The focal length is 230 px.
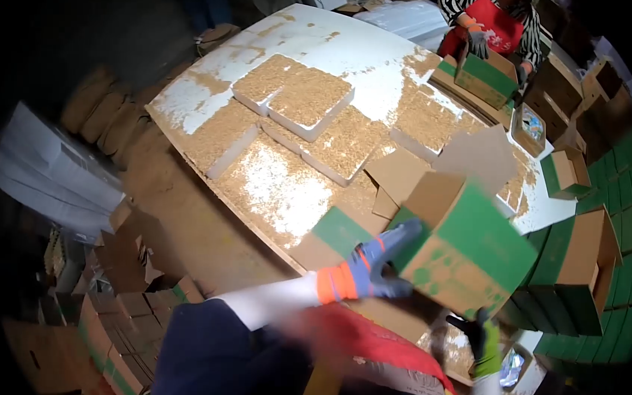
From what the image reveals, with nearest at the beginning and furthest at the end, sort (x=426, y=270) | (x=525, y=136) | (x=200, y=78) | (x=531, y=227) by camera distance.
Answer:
(x=426, y=270)
(x=531, y=227)
(x=525, y=136)
(x=200, y=78)

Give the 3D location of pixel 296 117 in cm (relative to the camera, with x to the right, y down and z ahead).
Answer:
(-5.9, -22.9, 63.5)

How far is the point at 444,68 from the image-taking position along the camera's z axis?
803mm

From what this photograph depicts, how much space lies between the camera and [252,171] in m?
0.742

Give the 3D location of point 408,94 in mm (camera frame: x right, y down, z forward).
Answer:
(375, -422, 818)

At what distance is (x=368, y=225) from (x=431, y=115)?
0.459 m

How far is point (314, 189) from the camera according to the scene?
0.708 metres

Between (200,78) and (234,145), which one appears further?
(200,78)

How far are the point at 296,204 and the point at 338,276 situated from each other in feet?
1.223

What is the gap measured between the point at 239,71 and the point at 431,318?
48.01 inches

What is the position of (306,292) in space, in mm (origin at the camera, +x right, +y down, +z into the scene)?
(-16, 147, 335)

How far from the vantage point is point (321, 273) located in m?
0.356

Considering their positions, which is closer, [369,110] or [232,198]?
[232,198]

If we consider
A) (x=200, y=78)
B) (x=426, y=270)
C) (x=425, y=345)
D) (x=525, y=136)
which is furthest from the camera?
(x=200, y=78)

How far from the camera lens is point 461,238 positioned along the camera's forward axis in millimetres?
288

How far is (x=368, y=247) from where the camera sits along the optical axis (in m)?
0.343

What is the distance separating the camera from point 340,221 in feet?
2.027

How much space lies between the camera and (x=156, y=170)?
1.582 metres

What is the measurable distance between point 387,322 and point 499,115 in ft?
3.046

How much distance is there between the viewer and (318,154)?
0.672 metres

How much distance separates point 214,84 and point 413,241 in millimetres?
1017

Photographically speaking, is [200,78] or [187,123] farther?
[200,78]

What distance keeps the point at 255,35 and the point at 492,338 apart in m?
1.575
